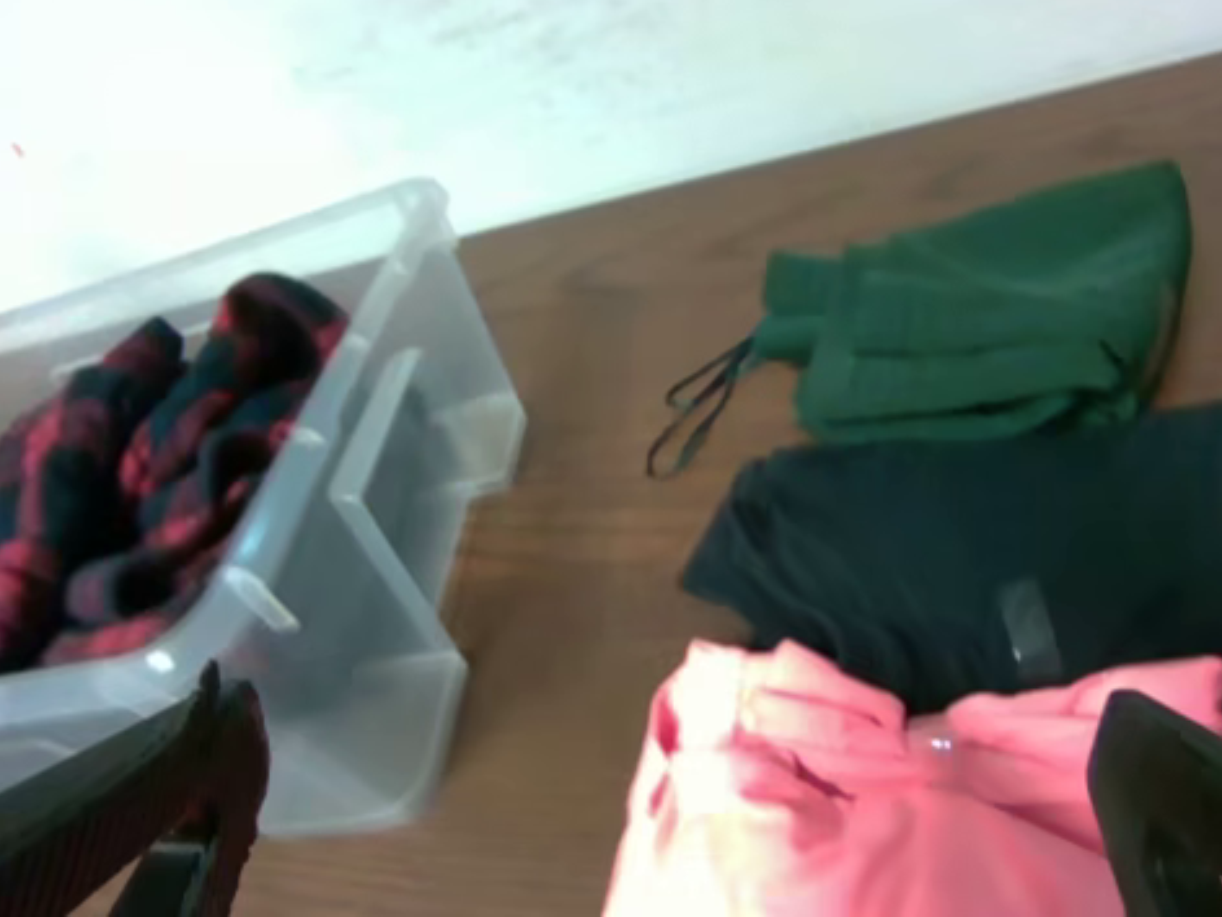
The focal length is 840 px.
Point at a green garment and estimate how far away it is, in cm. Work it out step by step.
Pixel: (979, 330)
Edge pixels: (804, 366), (1183, 282)
Span in pixels = √((1183 - 804)² + (366 - 282)²) = 388 px
Actual span ≈ 14.9 cm
Depth = focal length · actual span / span in pixels = 840 · 14.9 / 388 = 32.3 cm
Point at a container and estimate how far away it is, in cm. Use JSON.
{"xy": [311, 620], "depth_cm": 26.3}
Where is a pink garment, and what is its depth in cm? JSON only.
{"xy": [814, 809], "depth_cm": 22.9}
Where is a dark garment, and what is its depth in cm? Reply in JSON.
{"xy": [998, 566], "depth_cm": 26.5}
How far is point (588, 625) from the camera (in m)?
0.352
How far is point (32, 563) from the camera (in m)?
0.335
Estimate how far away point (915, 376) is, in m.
0.311
